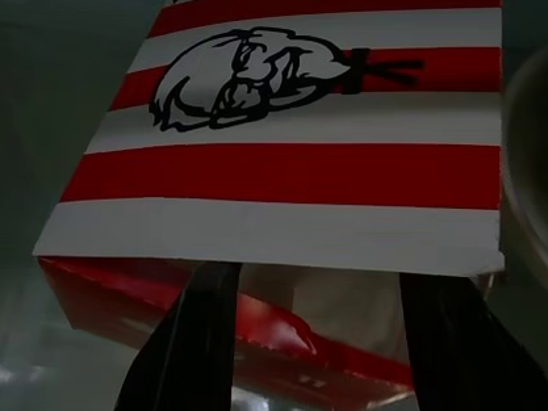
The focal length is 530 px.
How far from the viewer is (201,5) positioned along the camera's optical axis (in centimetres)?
15.7

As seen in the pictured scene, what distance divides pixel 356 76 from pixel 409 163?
0.03 m

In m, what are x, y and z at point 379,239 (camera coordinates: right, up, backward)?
(0.018, -0.006, -0.092)

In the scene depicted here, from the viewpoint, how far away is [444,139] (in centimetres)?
10.5

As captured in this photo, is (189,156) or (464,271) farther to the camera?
(189,156)

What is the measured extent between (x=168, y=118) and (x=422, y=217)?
0.07 meters

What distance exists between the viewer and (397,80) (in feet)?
0.38

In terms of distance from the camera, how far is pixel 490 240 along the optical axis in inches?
3.43

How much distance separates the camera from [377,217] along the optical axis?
97mm

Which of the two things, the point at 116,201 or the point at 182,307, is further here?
the point at 116,201

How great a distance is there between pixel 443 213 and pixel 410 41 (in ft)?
0.16

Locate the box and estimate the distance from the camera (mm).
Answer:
(296, 117), 118 mm

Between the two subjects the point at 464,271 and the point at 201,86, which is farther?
the point at 201,86

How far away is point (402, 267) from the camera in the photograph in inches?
3.45

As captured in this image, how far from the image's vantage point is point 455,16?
0.412 ft

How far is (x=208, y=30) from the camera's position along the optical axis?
0.483ft

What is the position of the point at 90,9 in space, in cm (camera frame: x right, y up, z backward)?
(-10.9, 11.6, -30.9)

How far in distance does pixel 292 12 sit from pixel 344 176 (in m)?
0.06
